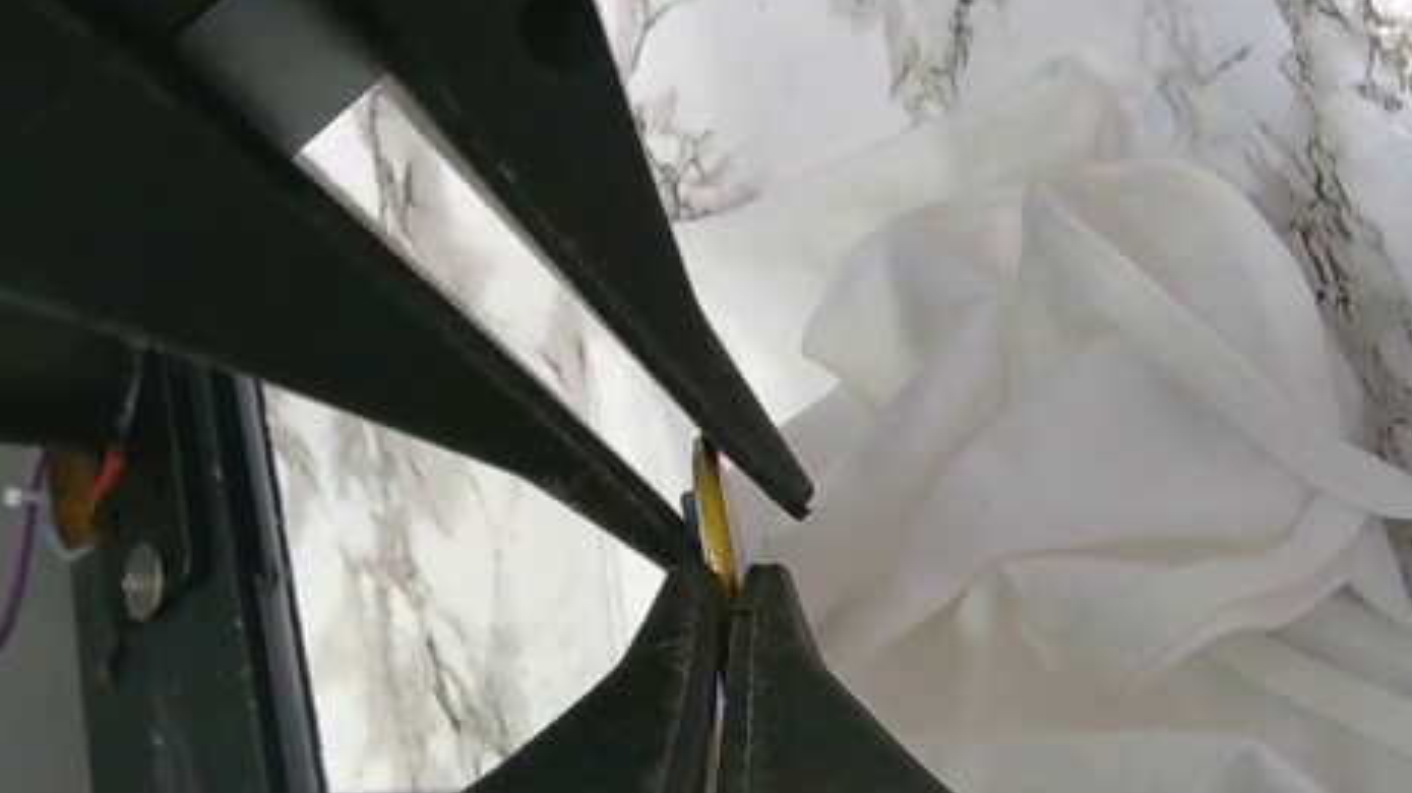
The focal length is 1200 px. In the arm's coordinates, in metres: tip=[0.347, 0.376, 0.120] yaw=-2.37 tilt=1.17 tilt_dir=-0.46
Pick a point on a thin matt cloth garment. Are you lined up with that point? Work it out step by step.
Thin matt cloth garment: at (1093, 556)
Spot straight below the gripper: (931, 601)
Offset right in the picture ≈ 0.020 m
Offset up in the picture ≈ 0.007 m
Picture right, in the arm's axes = (cos(yaw), sin(yaw)) = (cos(-2.37), sin(-2.37)) = (-0.717, -0.697)
Picture up, in the arm's axes = (-sin(yaw), cos(yaw)) = (0.697, -0.717)
Move = offset right · picture right + offset up · picture up = 0.020 · (-0.717, -0.697) + 0.007 · (0.697, -0.717) = (-0.009, -0.019) m
New position = tip + move = (0.347, 0.376) + (-0.009, -0.019) = (0.338, 0.357) m
Length of the move = √((-0.009)² + (-0.019)²) = 0.021 m
Lined up (within 0.02 m)? 0.021 ≥ 0.02, so no
